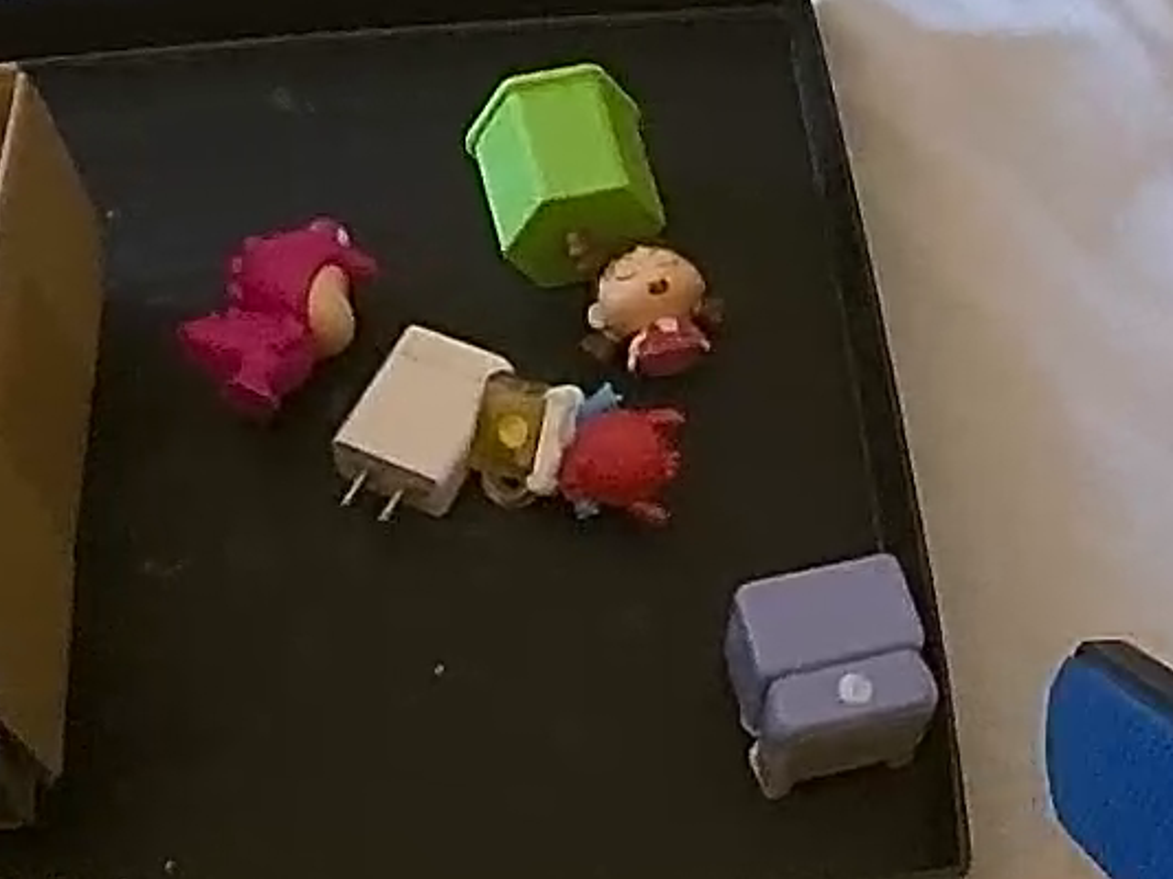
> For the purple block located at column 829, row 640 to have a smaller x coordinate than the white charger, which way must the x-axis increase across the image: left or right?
left
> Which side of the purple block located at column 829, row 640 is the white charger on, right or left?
left
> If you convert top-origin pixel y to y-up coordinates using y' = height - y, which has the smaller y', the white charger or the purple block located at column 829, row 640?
the purple block
